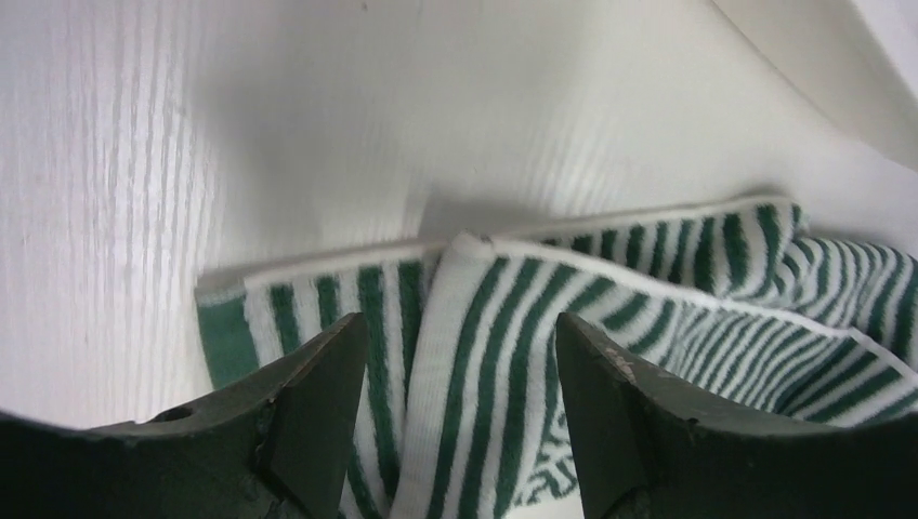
(1) Estimate how much forward motion is left before the fingertips come level with the striped towel at x=808, y=368. [centimeters] Round it. Format: JSON
Solution: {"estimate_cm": 7}
(2) In order to align with the striped towel at x=808, y=368, should the arm translate left or right? Format: JSON
Solution: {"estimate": "right"}
